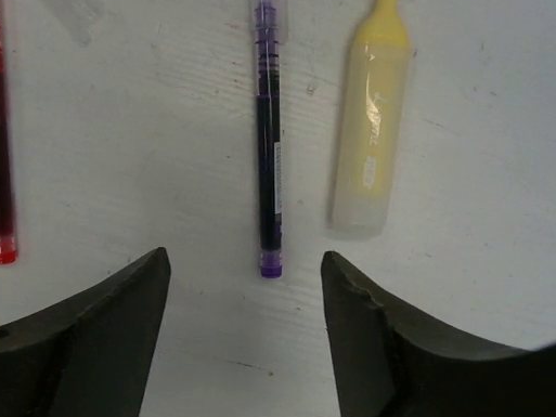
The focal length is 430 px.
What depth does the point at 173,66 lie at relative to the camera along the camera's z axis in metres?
0.170

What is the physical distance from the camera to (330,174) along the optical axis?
0.187 meters

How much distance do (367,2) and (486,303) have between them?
5.92 inches

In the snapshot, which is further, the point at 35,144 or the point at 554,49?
the point at 554,49

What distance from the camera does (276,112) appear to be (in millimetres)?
174

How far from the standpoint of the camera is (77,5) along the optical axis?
0.527 feet

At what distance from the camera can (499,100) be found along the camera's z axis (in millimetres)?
192

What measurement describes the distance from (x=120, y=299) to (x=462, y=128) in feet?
0.532

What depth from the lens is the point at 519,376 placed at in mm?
43

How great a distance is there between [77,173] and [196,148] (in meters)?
0.050

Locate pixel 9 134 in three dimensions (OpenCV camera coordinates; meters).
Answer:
(-0.108, -0.030, 0.165)

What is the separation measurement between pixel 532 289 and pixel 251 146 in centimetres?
15.5

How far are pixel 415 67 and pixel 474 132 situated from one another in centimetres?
4.0

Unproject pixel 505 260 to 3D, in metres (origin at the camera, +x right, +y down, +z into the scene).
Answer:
(0.110, 0.025, 0.207)

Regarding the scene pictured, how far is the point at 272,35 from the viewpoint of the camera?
169 mm

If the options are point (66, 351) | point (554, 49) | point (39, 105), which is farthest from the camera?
point (554, 49)

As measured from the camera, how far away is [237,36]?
0.171 meters

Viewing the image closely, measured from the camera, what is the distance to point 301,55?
0.177 metres

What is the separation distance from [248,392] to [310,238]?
3.15 inches

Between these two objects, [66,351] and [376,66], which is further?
[376,66]

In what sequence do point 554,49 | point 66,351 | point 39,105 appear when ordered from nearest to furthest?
1. point 66,351
2. point 39,105
3. point 554,49

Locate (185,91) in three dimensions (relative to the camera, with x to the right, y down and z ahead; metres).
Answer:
(-0.038, -0.048, 0.172)
